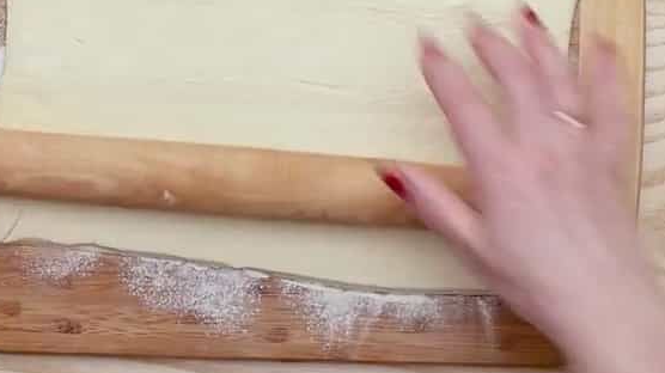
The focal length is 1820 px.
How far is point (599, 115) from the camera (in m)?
0.956
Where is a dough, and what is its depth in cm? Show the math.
Pixel: (251, 59)
Endpoints: (7, 68), (567, 40)
Apparent size = sqrt((567 - 7)^2 + (68 - 40)^2) = 561 px
Real size: about 31.0 cm
Distance = focal length * real size / apparent size = 1820 * 31.0 / 561 = 100.6 cm
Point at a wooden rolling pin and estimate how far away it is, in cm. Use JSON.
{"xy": [156, 175], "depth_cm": 96.6}
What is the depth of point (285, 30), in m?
1.005
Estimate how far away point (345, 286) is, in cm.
100.4
